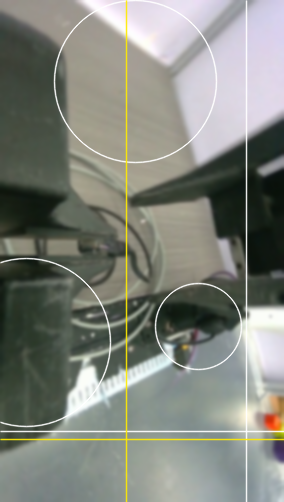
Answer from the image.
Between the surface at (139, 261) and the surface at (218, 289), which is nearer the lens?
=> Pretty sure it's the surface at (218, 289).
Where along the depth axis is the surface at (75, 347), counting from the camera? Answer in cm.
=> The camera is 36.0cm from the surface at (75, 347).
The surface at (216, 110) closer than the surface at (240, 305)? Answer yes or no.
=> no
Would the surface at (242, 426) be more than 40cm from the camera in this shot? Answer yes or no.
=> yes
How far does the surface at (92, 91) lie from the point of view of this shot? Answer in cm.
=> About 53.8cm.
